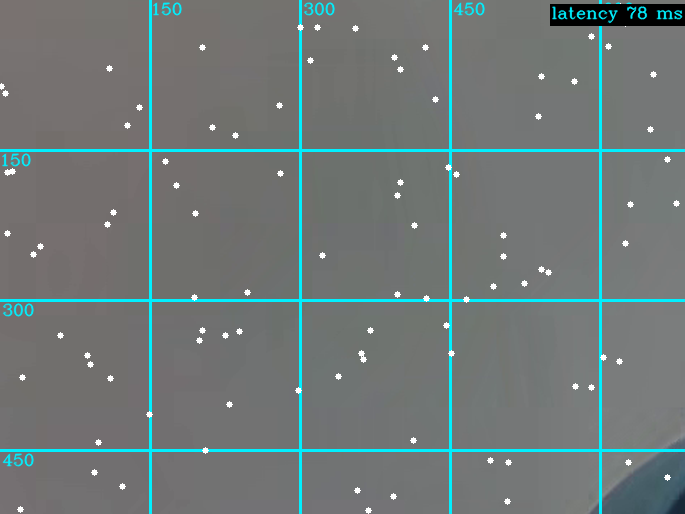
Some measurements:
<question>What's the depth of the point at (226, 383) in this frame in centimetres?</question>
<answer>Roughly 35.9 cm from the viewpoint.</answer>
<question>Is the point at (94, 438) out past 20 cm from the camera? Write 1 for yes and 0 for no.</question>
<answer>1</answer>
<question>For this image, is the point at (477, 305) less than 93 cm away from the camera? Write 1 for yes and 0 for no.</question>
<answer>1</answer>
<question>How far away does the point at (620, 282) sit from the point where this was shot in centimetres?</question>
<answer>About 49.6 cm from the camera.</answer>
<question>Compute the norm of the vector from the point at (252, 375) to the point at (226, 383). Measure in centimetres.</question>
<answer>About 1.2 cm apart.</answer>
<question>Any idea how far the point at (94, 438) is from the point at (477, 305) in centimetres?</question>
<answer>Just about 19.9 cm.</answer>
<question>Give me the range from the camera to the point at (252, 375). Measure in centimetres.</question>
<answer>The depth is 36.6 cm.</answer>
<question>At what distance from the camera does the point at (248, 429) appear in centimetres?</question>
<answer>Somewhere near 36.5 cm.</answer>
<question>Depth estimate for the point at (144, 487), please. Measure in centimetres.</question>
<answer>34.0 cm.</answer>
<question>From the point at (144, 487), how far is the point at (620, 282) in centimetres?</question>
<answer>Approximately 29.0 cm.</answer>
